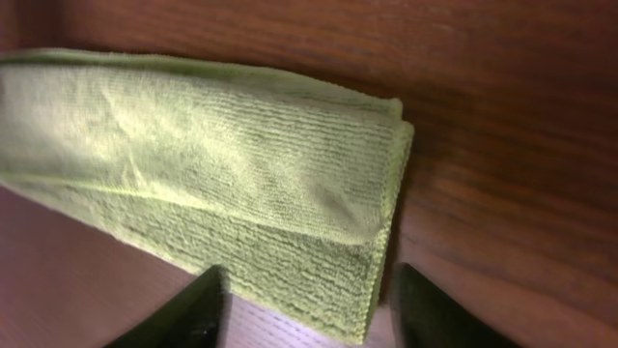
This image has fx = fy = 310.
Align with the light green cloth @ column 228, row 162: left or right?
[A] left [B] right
[A] left
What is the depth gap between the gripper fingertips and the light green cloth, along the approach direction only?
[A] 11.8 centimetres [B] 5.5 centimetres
[B] 5.5 centimetres
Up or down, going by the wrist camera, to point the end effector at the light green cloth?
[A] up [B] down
[A] up
